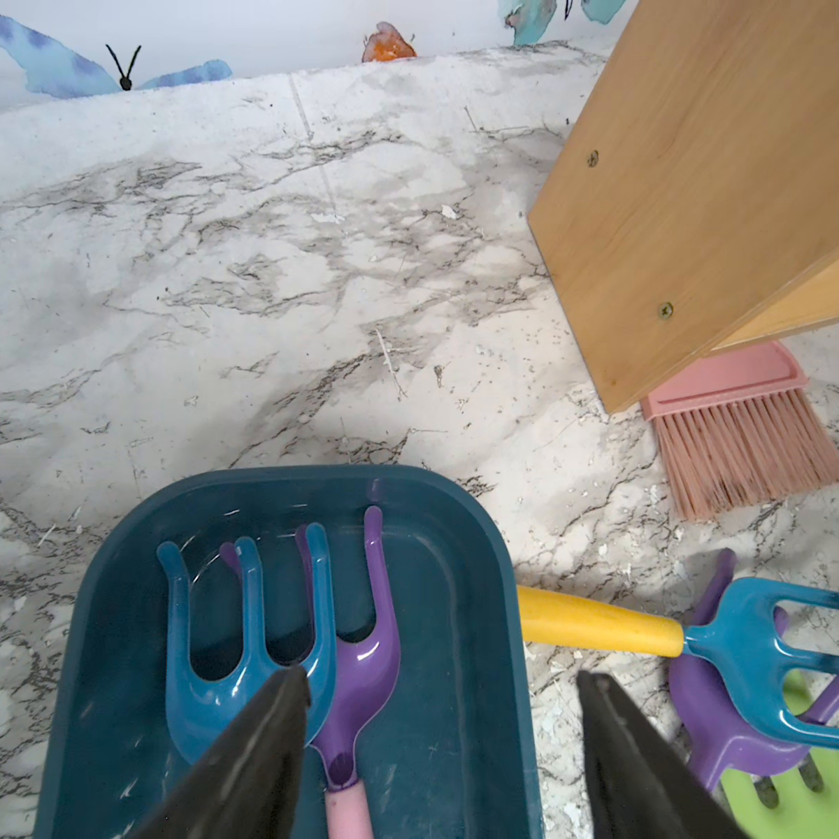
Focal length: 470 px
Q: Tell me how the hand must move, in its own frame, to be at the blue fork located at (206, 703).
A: Left: 9.4 cm, down: 9.1 cm, forward: 6.0 cm.
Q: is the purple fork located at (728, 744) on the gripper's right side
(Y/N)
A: Y.
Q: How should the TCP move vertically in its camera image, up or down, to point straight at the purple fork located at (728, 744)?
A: Down.
